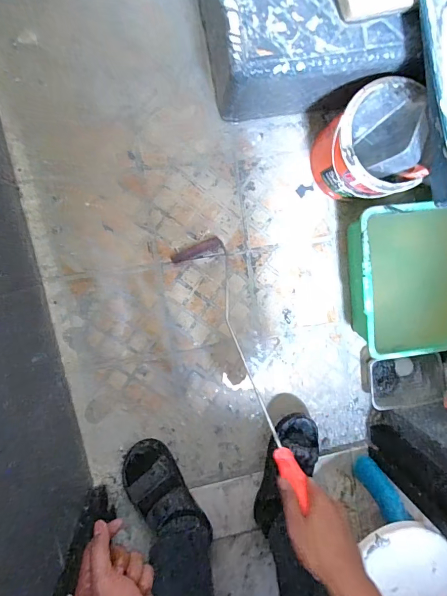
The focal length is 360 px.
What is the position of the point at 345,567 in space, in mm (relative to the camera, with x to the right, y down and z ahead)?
(141, 311, 417)

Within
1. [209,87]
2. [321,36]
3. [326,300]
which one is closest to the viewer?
[321,36]

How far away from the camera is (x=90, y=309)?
0.777m

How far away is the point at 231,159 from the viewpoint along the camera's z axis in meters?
0.778

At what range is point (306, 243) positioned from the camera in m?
0.825

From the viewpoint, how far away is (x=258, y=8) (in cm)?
56.2

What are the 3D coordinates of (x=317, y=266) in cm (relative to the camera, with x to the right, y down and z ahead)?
(21.7, -7.2, 83.4)

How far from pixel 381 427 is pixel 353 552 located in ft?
1.589

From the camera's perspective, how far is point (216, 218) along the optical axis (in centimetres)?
78.9

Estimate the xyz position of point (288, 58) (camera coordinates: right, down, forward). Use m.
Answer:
(0.104, -0.382, 0.575)

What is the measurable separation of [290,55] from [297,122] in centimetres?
22.0

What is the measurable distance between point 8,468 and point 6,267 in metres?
0.305

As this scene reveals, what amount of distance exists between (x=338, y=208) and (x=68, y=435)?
752 mm

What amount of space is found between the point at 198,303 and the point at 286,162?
36.8 centimetres

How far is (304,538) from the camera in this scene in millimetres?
452

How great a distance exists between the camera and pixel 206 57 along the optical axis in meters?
0.739

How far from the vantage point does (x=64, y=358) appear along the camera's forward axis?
771mm

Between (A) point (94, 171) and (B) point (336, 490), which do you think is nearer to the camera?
(A) point (94, 171)

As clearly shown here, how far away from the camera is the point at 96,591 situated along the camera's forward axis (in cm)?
39.3

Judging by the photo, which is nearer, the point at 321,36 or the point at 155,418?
the point at 321,36

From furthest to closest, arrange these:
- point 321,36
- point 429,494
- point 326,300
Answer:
point 326,300
point 429,494
point 321,36

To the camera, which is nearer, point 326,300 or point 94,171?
point 94,171

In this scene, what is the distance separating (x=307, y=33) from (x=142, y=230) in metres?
0.462
